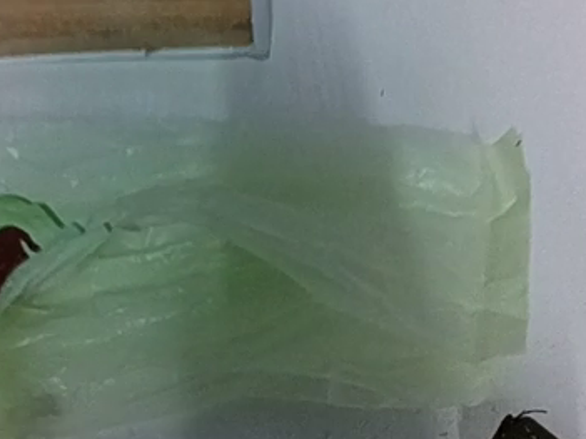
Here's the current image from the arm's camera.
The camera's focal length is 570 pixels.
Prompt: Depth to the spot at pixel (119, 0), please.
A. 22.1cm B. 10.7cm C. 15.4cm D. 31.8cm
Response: C

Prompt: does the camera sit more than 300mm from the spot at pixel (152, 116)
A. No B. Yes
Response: A

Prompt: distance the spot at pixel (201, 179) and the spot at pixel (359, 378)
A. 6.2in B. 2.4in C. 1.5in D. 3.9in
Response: B

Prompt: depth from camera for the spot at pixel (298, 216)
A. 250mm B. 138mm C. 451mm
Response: B

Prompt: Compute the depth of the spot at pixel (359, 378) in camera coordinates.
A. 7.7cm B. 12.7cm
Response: B

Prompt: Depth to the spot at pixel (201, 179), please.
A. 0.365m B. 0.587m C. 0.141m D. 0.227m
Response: C

